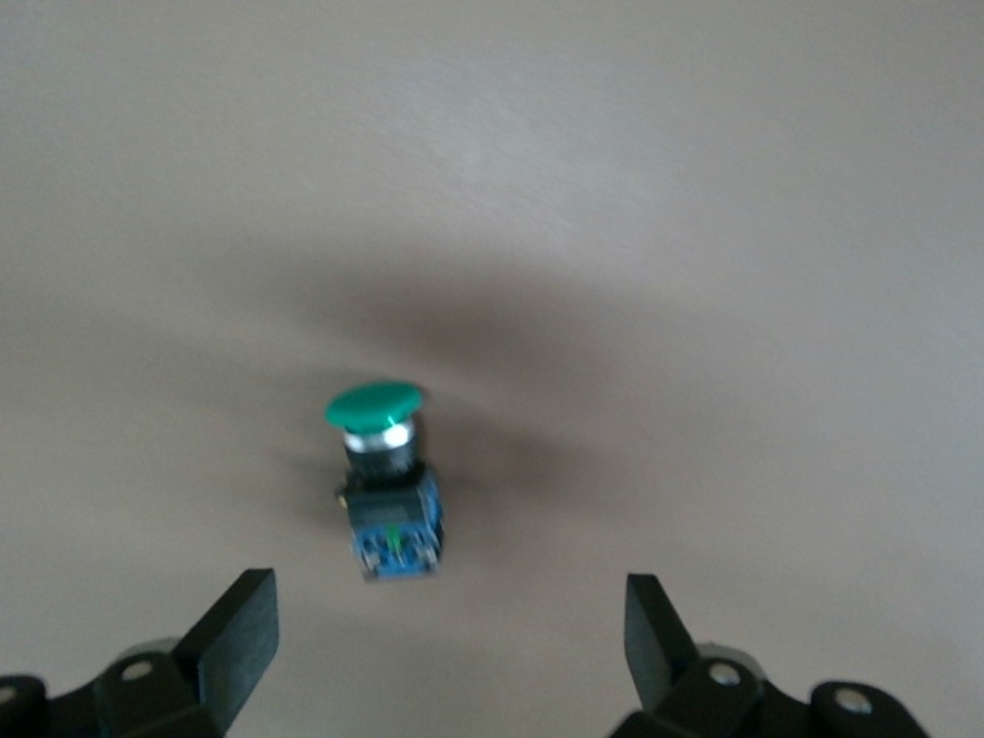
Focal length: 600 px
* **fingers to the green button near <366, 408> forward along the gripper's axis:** 75 mm
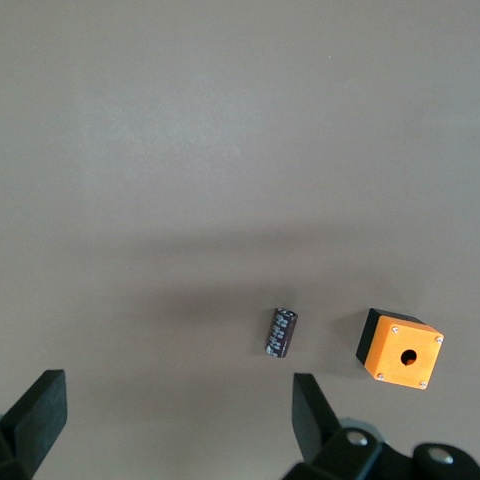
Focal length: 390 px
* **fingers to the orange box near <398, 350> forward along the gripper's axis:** 313 mm
